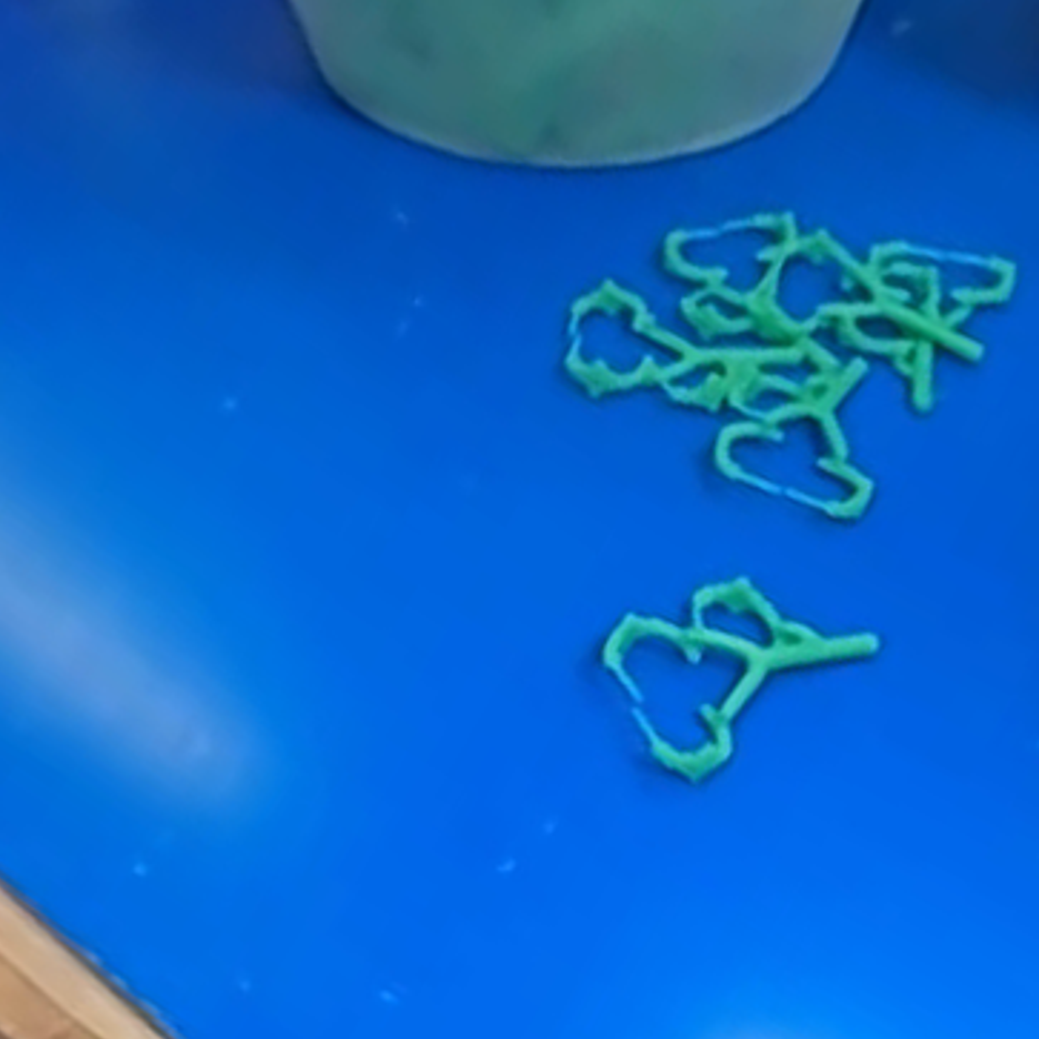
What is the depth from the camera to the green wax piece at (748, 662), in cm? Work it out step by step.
Edges: (678, 777), (872, 634)
Actual size across the line of sight ≈ 3.5 cm
Size in the image = √((872 - 678)² + (777 - 634)²) = 241 px
Focal length ≈ 1860 px
Depth = focal length · actual size / size in the image = 1860 · 3.5 / 241 = 27.0 cm
